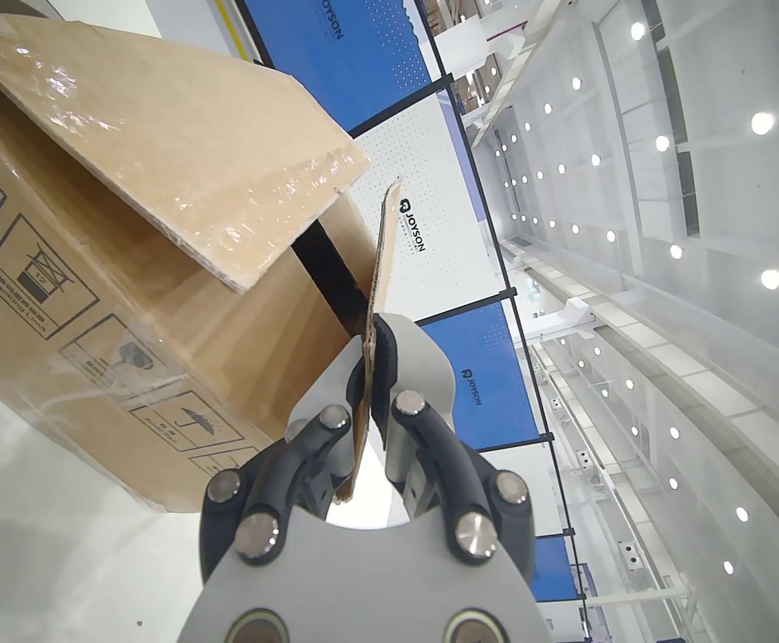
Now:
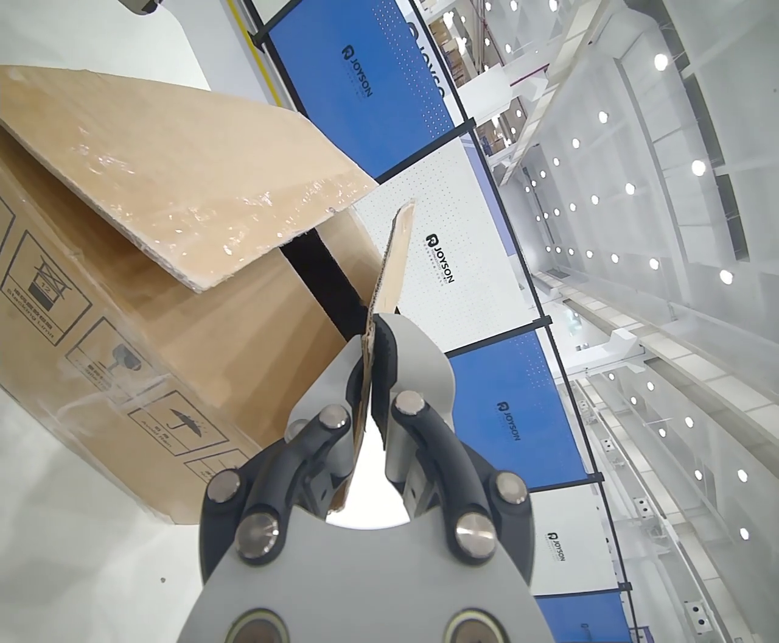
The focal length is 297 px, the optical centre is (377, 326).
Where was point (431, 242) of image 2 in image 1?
[403, 208]
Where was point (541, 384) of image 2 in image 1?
[502, 349]
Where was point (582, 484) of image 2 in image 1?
[534, 443]
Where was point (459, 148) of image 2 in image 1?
[435, 105]
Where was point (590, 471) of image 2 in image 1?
[542, 431]
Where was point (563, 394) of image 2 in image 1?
[521, 358]
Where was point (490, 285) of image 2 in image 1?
[460, 254]
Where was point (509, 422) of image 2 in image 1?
[471, 388]
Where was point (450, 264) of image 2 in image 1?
[421, 232]
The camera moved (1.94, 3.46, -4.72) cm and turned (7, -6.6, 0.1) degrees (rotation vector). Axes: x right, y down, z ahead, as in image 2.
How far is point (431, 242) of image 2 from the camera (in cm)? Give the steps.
In image 1: (403, 208)
Lens distortion: small
Corrected for the turn = (403, 208) rotated by (-7, 6.6, -0.1) degrees = (436, 247)
Disparity in x = 436 - 431 = 5 px, too small to triangulate
Estimated depth: about 231.6 cm
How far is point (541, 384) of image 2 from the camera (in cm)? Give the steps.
In image 1: (502, 349)
Lens distortion: small
Corrected for the turn = (502, 349) rotated by (-7, 6.6, -0.1) degrees = (547, 388)
Disparity in x = 547 - 541 = 6 px, too small to triangulate
Estimated depth: about 243.4 cm
